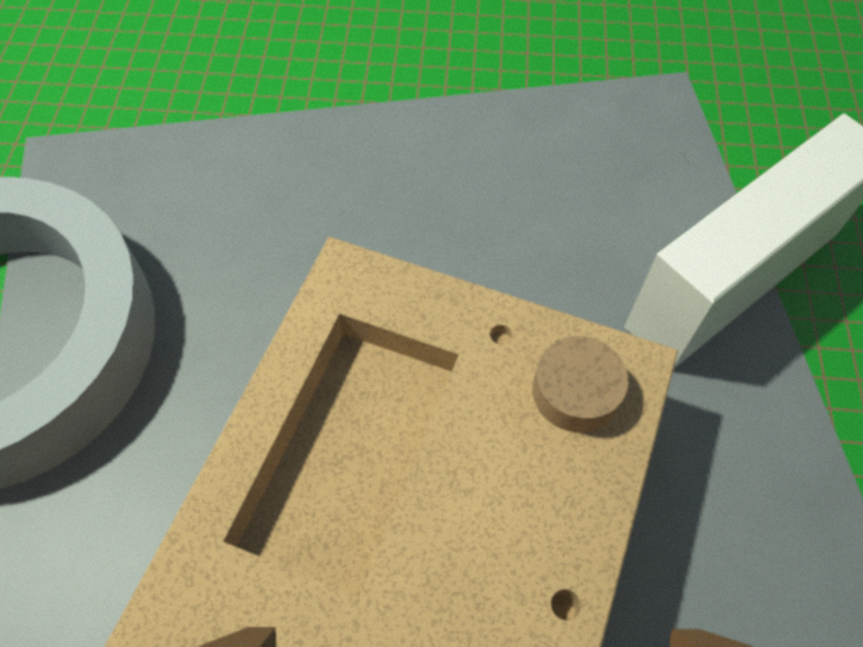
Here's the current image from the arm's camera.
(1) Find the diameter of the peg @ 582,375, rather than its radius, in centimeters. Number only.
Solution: 2.4
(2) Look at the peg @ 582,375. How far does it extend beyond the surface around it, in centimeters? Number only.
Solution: 1.0
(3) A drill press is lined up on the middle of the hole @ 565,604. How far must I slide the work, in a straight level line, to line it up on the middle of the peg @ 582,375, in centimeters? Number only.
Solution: 5.7
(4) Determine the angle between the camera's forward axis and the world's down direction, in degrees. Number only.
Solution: 29
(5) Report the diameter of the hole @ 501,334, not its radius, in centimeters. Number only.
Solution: 0.7
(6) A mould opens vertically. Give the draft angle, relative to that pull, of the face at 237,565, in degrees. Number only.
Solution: 90
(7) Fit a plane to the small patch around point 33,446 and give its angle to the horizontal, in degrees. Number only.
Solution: 90
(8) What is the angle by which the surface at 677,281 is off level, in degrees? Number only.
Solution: 89
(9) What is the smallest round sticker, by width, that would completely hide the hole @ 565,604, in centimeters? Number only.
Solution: 0.7
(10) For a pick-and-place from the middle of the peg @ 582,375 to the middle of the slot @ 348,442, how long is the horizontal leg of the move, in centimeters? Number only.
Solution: 6.5
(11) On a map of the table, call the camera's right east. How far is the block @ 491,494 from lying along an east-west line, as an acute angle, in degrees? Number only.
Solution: 69
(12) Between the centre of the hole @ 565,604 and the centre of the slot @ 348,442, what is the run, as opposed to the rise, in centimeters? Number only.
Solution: 6.9
